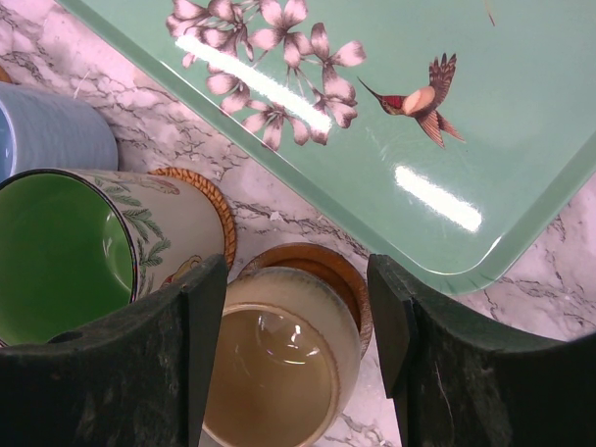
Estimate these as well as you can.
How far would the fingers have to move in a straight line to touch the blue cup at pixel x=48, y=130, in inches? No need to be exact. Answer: I'd put it at 8 in.
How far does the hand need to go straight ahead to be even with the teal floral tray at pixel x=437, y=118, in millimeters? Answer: Around 139 mm to go.
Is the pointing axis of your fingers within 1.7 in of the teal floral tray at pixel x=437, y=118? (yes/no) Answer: no
